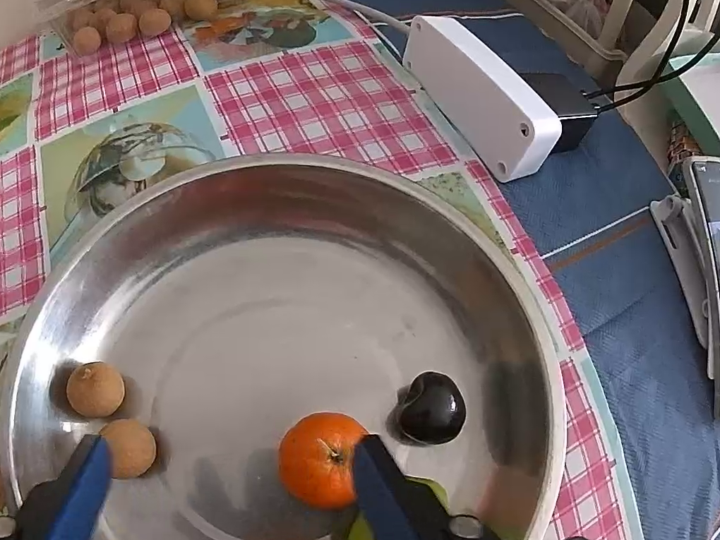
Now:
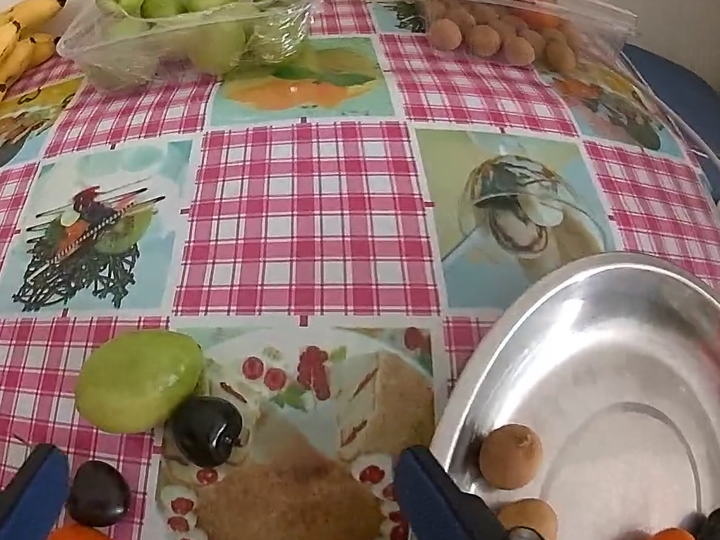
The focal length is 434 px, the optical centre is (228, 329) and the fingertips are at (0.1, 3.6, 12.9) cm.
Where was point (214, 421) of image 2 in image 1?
out of view
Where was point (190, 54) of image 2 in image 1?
out of view
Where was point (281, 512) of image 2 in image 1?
out of view
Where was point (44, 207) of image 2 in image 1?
out of view
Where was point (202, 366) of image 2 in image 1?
out of view
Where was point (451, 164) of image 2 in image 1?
[65, 164]
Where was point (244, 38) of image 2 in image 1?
out of view
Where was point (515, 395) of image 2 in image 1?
[93, 339]
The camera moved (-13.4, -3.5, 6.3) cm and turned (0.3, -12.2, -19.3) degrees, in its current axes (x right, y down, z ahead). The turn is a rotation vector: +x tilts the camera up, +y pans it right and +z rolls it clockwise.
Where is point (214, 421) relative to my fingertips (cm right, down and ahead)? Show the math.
In image 1: out of view, so can't triangulate
Depth ≈ 16.0 cm
Right of the camera = (x − centre x) × depth / focal length = (214 − 228) × 16.0 / 434 = -0.5 cm
Down from the camera = (y − centre y) × depth / focal length = (421 − 329) × 16.0 / 434 = 3.4 cm
From the fingertips = (right, down, depth) − fingertips = (-0.5, 3.4, 16.0) − (0.1, 3.6, 12.9) = (-0.6, -0.2, 3.1) cm
Would closing now pinch that exact spot? no
